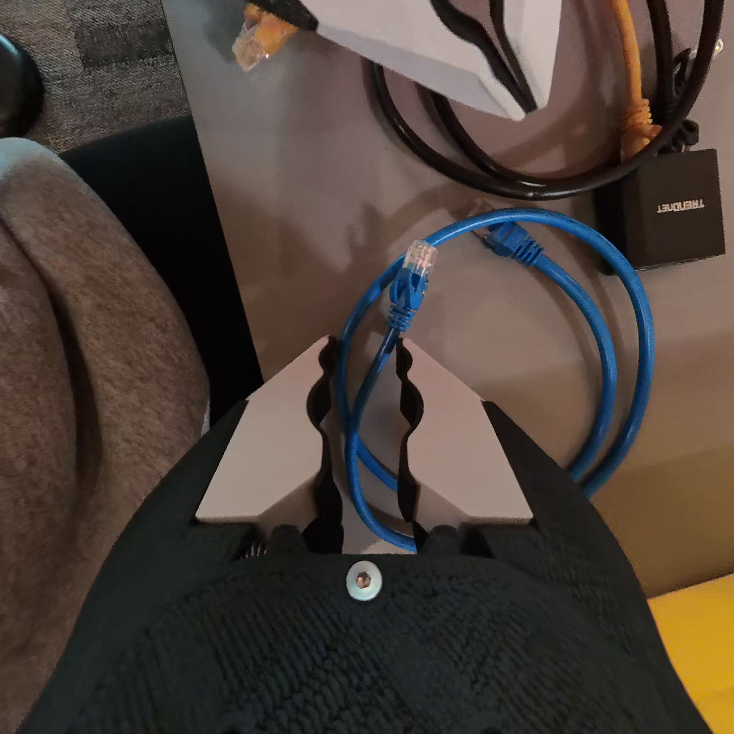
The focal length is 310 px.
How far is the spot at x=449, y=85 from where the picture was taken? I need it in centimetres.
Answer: I'd say 8.7cm.
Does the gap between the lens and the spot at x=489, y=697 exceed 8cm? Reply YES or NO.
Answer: NO
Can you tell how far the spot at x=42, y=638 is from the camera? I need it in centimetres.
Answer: Maybe 13.0cm.
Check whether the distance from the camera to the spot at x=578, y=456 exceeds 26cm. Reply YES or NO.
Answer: NO
